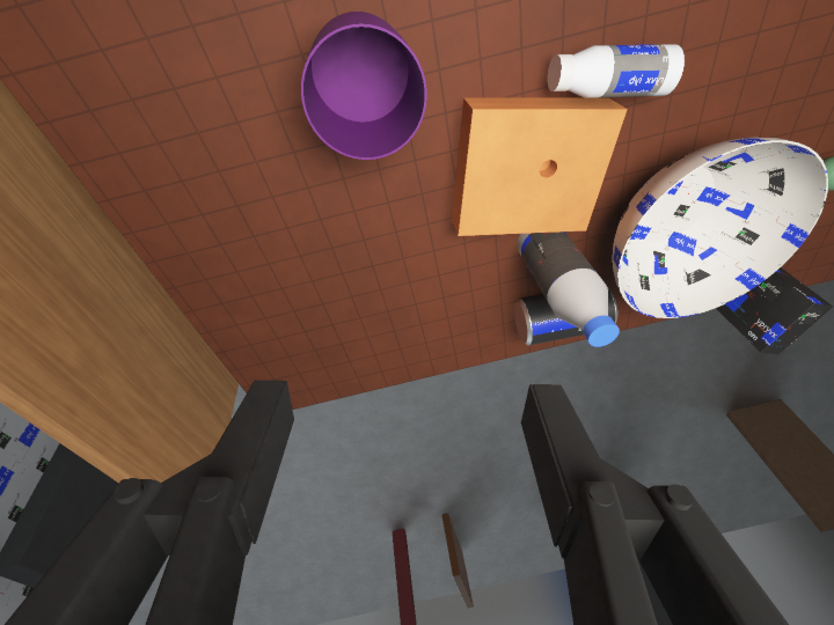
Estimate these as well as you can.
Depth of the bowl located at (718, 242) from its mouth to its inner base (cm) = 8.8
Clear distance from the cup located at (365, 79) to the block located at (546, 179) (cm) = 5.5
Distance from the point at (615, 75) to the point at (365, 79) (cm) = 22.5
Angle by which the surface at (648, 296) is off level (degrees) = 66
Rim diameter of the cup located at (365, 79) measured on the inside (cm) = 9.1
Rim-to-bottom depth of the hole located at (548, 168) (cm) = 1.8
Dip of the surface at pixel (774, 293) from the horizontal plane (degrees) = 90
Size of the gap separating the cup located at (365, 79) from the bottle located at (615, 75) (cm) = 13.1
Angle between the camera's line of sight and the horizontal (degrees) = 48
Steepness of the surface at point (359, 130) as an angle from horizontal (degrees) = 88
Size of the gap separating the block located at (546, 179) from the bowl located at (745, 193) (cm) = 3.2
